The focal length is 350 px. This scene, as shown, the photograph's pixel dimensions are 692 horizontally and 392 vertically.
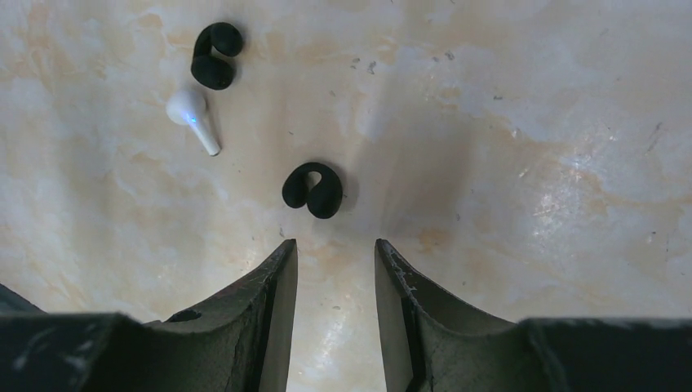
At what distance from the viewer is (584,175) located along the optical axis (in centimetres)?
12.2

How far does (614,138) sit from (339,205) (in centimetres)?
10.1

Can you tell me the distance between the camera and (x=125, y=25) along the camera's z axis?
16.5 cm

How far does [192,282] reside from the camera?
8.31 inches

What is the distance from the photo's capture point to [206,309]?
7.7cm

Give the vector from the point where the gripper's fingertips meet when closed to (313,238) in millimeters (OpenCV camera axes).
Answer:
(-12, -1, 21)

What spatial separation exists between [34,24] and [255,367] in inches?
8.76

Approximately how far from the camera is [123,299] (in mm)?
242

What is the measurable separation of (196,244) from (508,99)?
172 mm

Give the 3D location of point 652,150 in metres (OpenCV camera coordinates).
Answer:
(0.099, -0.015, 0.113)

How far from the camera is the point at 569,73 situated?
0.371 feet

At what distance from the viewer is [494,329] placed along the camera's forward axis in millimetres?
63

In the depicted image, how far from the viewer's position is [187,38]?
0.156 meters

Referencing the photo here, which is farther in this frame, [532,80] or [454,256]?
[454,256]

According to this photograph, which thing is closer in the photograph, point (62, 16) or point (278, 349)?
point (278, 349)

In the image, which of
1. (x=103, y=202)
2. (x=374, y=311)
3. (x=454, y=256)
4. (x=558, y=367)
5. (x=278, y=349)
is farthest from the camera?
(x=103, y=202)

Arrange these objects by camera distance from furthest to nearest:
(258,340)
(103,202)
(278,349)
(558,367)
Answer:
1. (103,202)
2. (278,349)
3. (258,340)
4. (558,367)

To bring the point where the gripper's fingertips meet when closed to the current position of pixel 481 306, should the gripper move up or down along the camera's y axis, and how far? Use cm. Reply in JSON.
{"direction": "down", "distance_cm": 2.6}

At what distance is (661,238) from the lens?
12.0cm

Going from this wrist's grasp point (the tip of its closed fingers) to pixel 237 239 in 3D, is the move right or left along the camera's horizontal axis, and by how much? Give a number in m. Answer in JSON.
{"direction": "left", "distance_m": 0.053}

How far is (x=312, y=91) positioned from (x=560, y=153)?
9.5cm

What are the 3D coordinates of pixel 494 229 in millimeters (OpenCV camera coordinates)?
(58, 12, 139)

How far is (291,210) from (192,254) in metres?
0.076

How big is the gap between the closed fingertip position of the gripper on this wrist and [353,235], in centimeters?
1.5

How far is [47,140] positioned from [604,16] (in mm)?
282

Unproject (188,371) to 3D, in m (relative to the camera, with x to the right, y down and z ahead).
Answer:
(-0.022, 0.024, 0.049)
